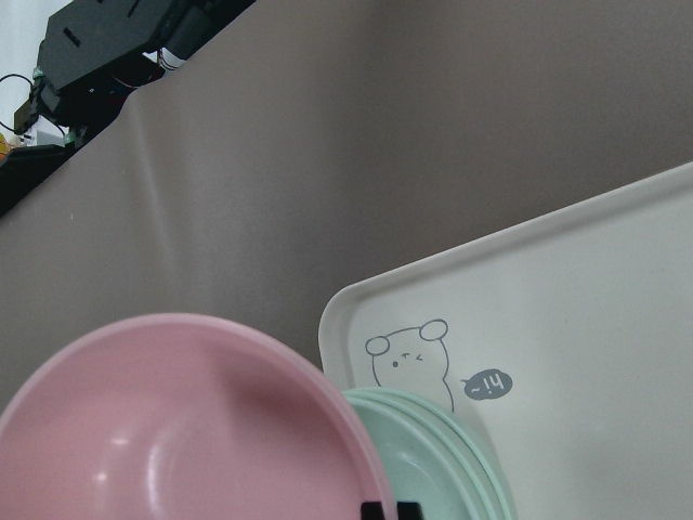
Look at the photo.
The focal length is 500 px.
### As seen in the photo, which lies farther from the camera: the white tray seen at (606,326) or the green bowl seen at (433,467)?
The white tray, by depth.

